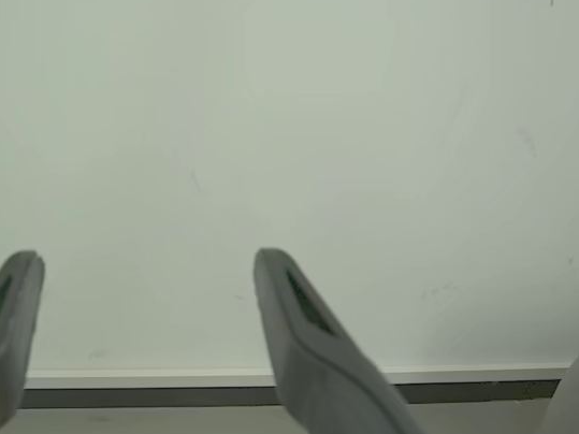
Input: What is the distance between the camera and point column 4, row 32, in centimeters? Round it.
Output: around 47 cm
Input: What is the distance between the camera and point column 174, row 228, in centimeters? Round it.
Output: around 62 cm
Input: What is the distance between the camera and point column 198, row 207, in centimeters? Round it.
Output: around 62 cm
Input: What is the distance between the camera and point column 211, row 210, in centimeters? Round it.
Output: around 63 cm
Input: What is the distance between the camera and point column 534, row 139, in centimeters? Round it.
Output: around 73 cm
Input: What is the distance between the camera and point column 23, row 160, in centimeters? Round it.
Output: around 53 cm
